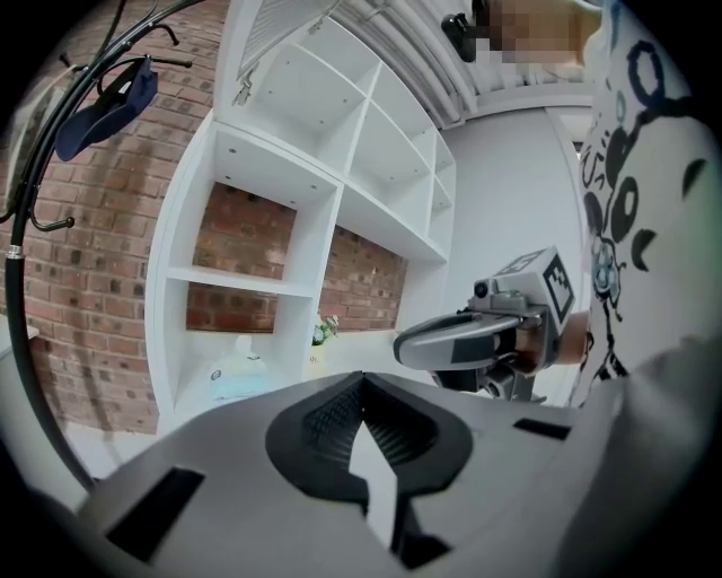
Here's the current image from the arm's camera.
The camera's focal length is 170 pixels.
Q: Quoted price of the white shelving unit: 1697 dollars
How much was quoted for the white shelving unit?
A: The white shelving unit was quoted at 1697 dollars.
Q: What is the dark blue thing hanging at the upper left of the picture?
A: A cap
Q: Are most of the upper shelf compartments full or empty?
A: Empty
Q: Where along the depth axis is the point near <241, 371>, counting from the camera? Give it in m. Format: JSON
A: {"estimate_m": 0.282}
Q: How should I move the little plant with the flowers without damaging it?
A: Hold its base, not the blooms
